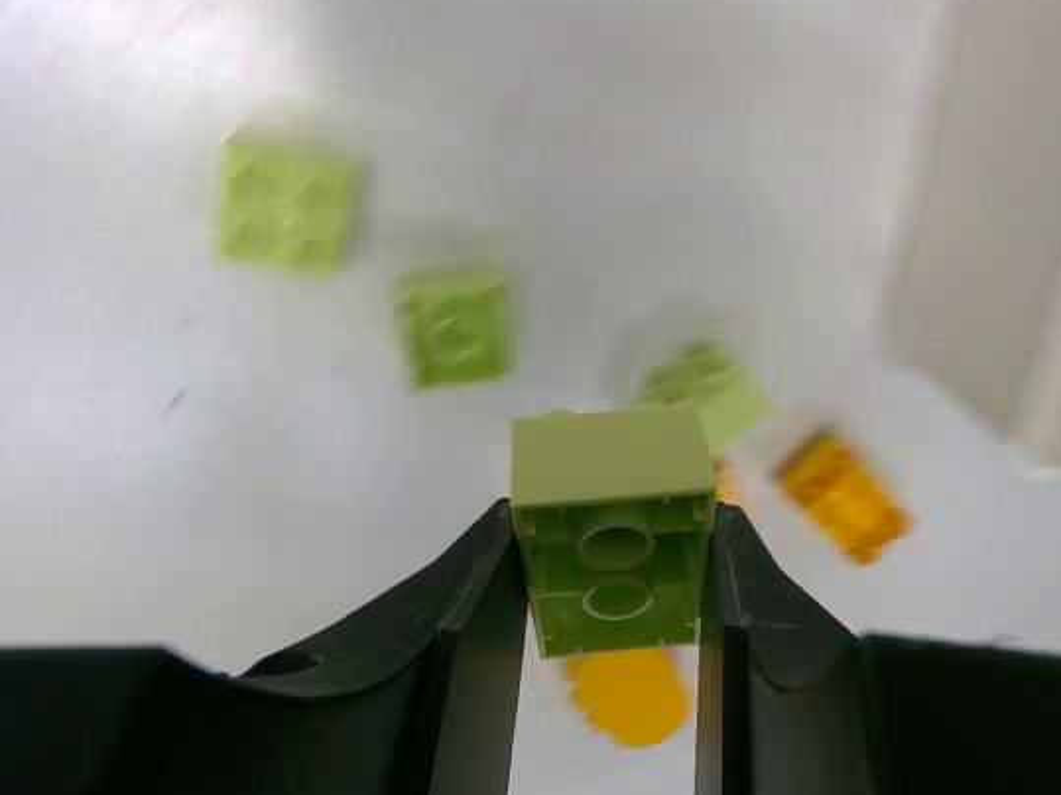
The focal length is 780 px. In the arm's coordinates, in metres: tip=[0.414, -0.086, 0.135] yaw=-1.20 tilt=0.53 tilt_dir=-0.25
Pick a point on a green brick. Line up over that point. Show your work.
Green brick: at (453, 311)
Spot straight below the gripper: (598, 522)
Error right in the image ≈ -0.014 m
Error up in the image ≈ 0.013 m
Image right, in the arm's axes = (cos(yaw), sin(yaw)) = (cos(-1.20), sin(-1.20)) = (0.362, -0.932)
Image up, in the arm's axes = (-sin(yaw), cos(yaw)) = (0.932, 0.362)
Move = error right · image right + error up · image up = -0.014 · (0.362, -0.932) + 0.013 · (0.932, 0.362) = (0.007, 0.018) m
Goal = tip + move = (0.414, -0.086) + (0.007, 0.018) = (0.421, -0.068) m
Length of the move = √(0.007² + 0.018²) = 0.019 m
Lined up to begin with (within 0.02 m)? 0.019 < 0.02, so yes
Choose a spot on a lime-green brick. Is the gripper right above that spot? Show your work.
Lime-green brick: at (615, 489)
Spot straight below the gripper: (598, 522)
Error right in the image ≈ -0.004 m
Error up in the image ≈ 0.021 m
Image right, in the arm's axes = (cos(yaw), sin(yaw)) = (cos(-1.20), sin(-1.20)) = (0.362, -0.932)
Image up, in the arm's axes = (-sin(yaw), cos(yaw)) = (0.932, 0.362)
Move = error right · image right + error up · image up = -0.004 · (0.362, -0.932) + 0.021 · (0.932, 0.362) = (0.018, 0.011) m
Goal = tip + move = (0.414, -0.086) + (0.018, 0.011) = (0.432, -0.075) m
Length of the move = √(0.018² + 0.011²) = 0.021 m
Lined up (within 0.02 m)? 0.021 ≥ 0.02, so no
